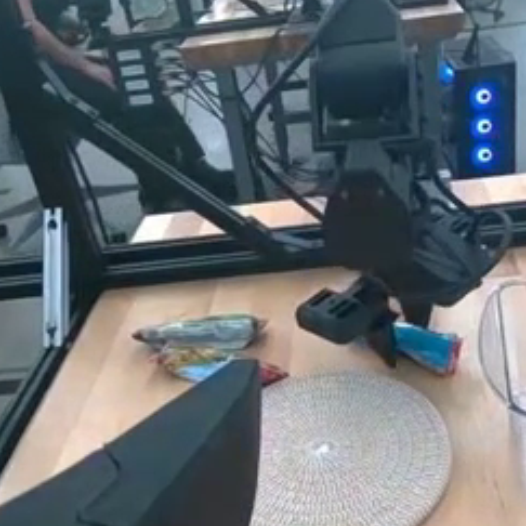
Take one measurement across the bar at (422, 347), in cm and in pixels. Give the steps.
Actual size ≈ 5.6 cm
Edges: (395, 341), (458, 356)
Apparent size = √((458 - 395)² + (356 - 341)²) = 65 px
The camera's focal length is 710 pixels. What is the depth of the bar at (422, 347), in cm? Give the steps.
Depth = focal length × actual size / apparent size = 710 × 5.6 / 65 = 61.2 cm
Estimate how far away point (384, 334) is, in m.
0.61
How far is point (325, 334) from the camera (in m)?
0.54
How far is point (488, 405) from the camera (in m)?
0.56
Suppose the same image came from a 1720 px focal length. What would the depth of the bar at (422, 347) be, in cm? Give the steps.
Depth = focal length × actual size / apparent size = 1720 × 5.6 / 65 = 148.2 cm
